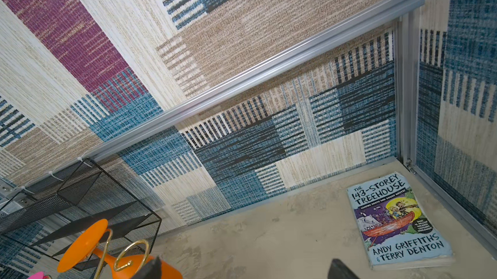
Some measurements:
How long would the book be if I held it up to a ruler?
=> approximately 20 cm
